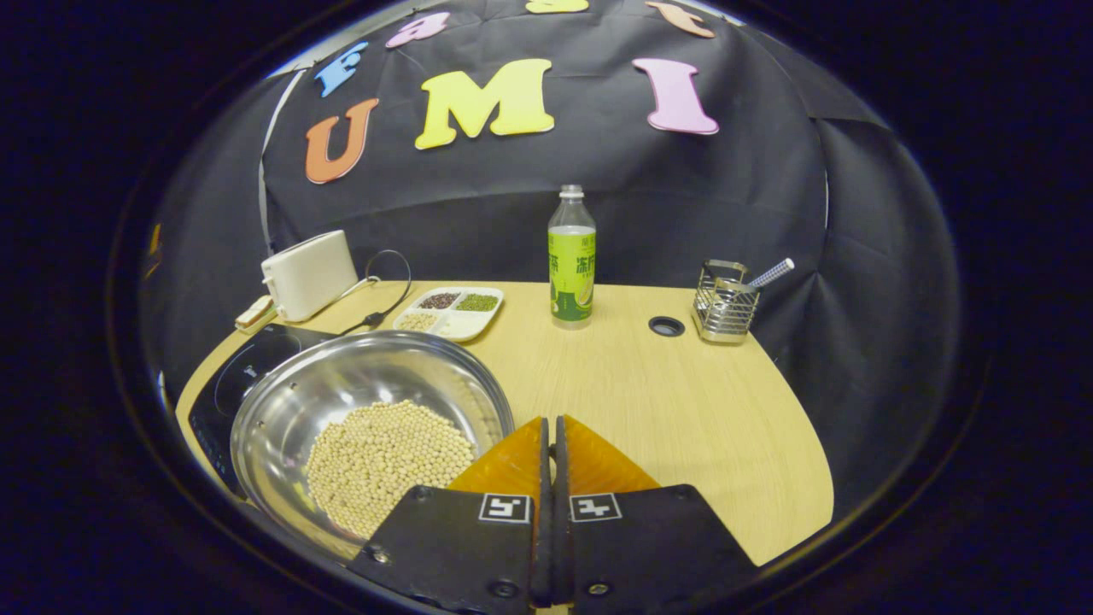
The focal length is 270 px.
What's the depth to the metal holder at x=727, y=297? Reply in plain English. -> Close to 301 mm.
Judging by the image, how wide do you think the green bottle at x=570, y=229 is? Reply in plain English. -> Best guess: 56 mm.
